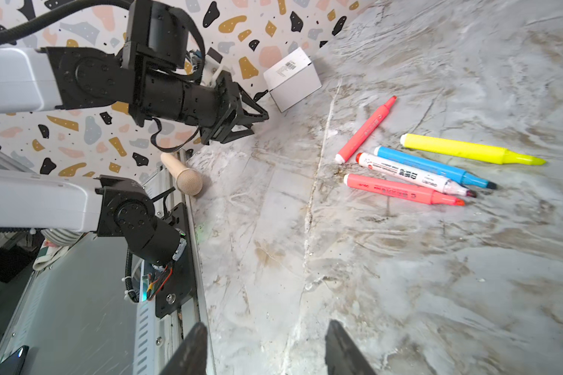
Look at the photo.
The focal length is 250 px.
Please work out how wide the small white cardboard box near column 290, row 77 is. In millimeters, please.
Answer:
Approximately 90 millimeters
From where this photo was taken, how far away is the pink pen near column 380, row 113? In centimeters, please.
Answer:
Approximately 35.0 centimeters
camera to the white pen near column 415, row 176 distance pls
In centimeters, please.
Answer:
Approximately 26.8 centimeters
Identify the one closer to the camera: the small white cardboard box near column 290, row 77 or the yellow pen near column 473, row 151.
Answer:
The yellow pen
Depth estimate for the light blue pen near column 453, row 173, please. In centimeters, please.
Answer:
Approximately 25.1 centimeters
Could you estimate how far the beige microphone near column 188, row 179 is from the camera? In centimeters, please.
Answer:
Approximately 48.1 centimeters
